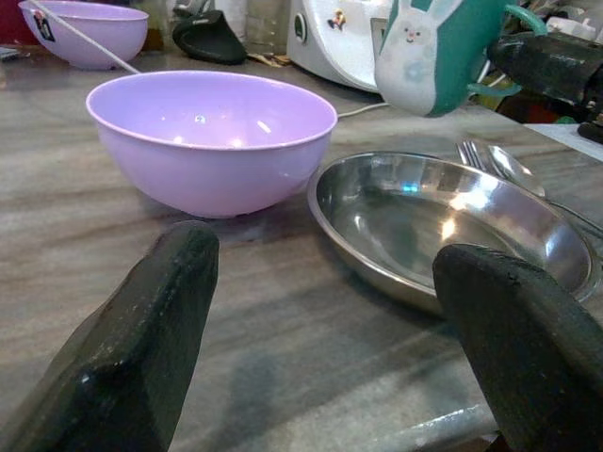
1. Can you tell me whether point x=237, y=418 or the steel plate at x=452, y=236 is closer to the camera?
point x=237, y=418
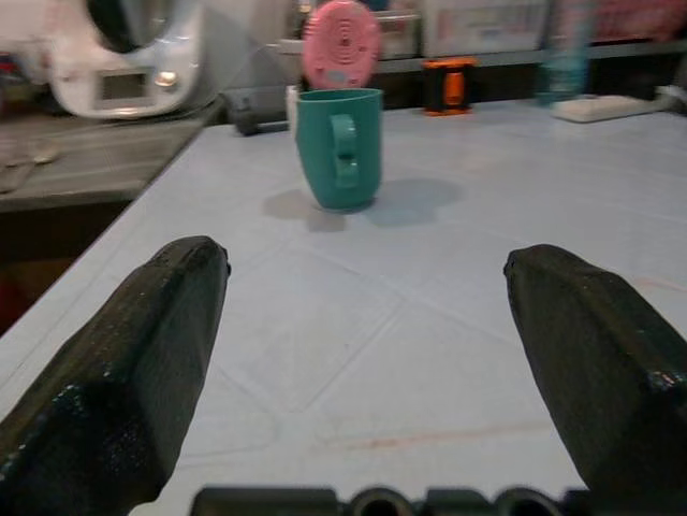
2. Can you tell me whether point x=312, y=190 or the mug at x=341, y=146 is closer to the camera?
the mug at x=341, y=146
